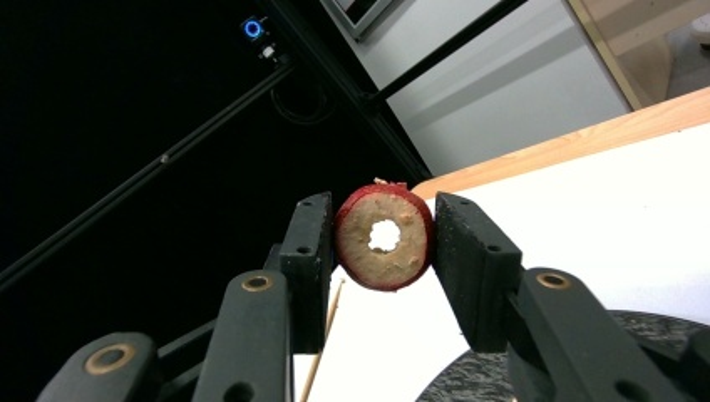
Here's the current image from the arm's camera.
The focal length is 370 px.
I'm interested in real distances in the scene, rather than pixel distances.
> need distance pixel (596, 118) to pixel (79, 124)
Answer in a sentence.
I get 1.65 m.
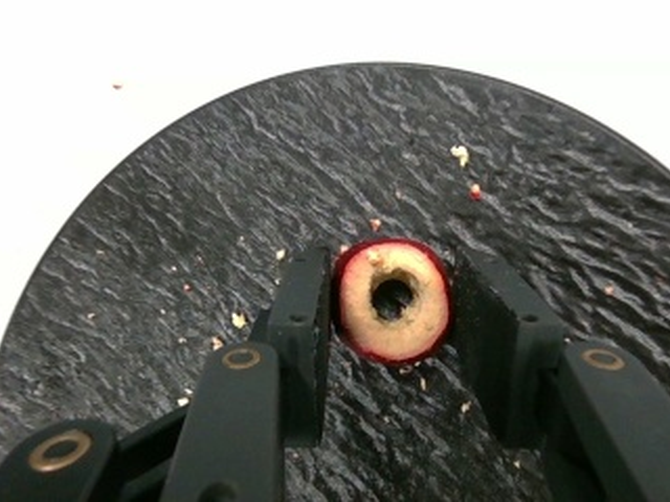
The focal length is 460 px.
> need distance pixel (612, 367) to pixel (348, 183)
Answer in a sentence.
I get 0.08 m.
